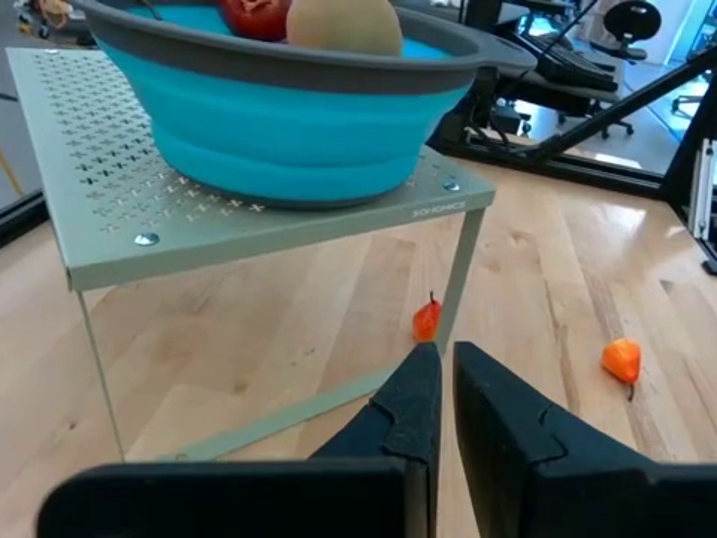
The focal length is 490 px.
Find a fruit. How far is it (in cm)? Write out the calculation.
Location: (332, 24)
Endpoints: (287, 28), (399, 28)
Size in pixels = 399 − 287 = 112 px
Physical size ≈ 5.2 cm
Distance = focal length × physical size ÷ size in pixels = 490 × 5.2 ÷ 112 = 22.8 cm
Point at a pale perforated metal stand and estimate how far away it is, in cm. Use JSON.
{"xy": [144, 226], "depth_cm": 20.8}
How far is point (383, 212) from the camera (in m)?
0.26
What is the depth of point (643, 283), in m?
0.54
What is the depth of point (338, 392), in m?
0.34
